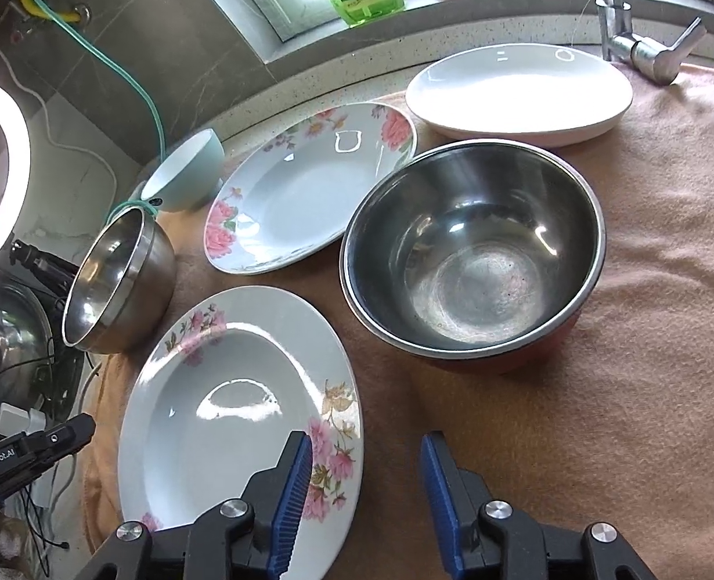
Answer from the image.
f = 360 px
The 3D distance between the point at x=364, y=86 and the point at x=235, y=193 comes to 27.9 cm.
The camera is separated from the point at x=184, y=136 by 57.0 cm.
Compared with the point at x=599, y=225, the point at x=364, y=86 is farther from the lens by 34.2 cm.
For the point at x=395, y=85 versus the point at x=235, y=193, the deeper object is the point at x=395, y=85.
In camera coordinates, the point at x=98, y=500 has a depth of 23.2 cm.
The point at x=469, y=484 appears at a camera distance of 7.9 cm.
